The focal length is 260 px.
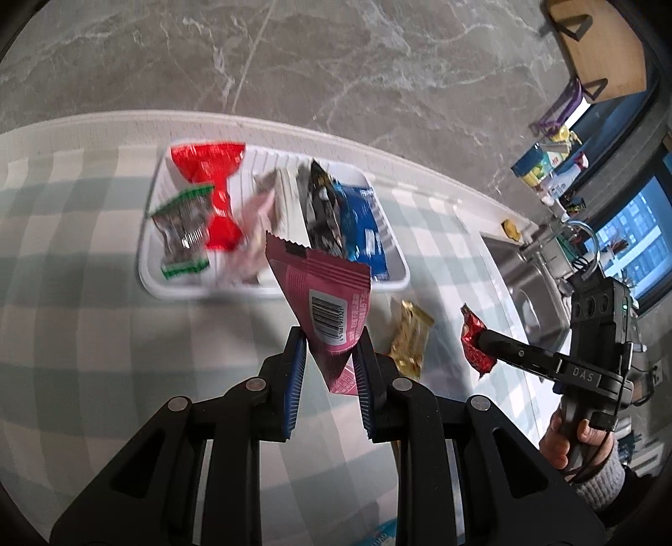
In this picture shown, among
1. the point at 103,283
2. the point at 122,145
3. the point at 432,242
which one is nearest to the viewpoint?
the point at 103,283

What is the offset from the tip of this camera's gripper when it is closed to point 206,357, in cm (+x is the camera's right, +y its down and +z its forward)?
(-9.3, 2.9, 5.4)

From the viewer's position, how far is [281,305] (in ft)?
0.778

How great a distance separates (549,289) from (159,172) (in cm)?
133.7

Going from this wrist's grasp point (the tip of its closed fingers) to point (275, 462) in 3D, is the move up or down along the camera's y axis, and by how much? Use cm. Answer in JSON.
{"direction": "down", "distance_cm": 11.1}

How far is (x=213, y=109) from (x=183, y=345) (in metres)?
0.259

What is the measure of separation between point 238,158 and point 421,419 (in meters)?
0.258

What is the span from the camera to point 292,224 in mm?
232

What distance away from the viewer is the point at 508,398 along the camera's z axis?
0.323 m

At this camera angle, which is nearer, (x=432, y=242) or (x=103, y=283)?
(x=103, y=283)

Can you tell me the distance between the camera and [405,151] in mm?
390

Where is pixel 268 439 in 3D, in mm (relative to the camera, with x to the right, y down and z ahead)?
(-17, 48, 66)

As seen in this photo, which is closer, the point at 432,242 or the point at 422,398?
the point at 422,398

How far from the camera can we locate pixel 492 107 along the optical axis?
315 millimetres

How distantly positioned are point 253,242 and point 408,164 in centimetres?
32.6

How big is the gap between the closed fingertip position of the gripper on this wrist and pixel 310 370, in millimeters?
102

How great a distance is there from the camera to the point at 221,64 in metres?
0.194

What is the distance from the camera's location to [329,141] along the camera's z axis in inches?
12.86

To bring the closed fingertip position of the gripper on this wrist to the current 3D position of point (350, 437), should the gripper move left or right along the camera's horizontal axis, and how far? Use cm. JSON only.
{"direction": "right", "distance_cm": 2.2}

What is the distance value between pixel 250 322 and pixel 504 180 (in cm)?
67.9

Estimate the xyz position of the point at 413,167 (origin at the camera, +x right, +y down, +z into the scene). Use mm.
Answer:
(154, -192, 415)

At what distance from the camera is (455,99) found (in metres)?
0.298

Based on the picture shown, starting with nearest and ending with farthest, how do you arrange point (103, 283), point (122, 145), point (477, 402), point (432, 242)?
point (477, 402), point (103, 283), point (122, 145), point (432, 242)

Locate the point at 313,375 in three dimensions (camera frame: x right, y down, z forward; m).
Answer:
(-0.011, 0.086, 0.219)

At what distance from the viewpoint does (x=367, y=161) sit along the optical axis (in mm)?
374

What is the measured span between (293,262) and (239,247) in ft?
0.492

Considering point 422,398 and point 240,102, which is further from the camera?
point 240,102
